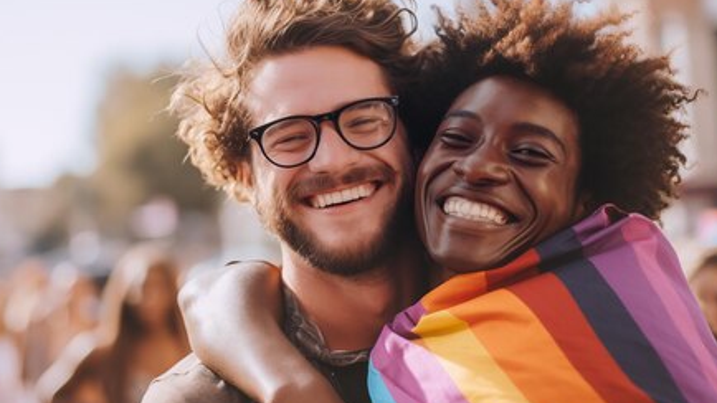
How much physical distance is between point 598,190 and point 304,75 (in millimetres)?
850

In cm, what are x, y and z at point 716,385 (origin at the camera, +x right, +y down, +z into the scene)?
(69, 36, 171)

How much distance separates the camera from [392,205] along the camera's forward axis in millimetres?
2290

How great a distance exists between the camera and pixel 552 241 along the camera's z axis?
6.33ft

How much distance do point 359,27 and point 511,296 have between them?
947 millimetres

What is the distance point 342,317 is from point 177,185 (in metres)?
40.8

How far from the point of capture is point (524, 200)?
80.6 inches

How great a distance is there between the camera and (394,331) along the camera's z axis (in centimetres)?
201

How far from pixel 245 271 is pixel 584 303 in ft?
3.43

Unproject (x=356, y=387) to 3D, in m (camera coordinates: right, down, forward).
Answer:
(-0.01, 0.47, 2.16)

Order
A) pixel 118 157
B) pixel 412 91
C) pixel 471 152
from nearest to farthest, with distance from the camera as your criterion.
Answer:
pixel 471 152 < pixel 412 91 < pixel 118 157

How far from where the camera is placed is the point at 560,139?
2130 mm

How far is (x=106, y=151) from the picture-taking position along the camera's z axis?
4434cm

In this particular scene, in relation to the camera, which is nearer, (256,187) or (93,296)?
(256,187)

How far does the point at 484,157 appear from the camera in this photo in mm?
2064

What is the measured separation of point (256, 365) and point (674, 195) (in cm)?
132

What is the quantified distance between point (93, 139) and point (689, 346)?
1852 inches

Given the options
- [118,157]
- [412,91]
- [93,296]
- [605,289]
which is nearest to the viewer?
[605,289]

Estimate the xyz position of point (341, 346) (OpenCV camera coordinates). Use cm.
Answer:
(-5, 39, 231)

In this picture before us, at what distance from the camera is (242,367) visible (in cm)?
198

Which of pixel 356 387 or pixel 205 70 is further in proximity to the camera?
pixel 205 70

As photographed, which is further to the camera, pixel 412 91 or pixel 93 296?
pixel 93 296

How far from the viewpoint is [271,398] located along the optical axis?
6.05 feet
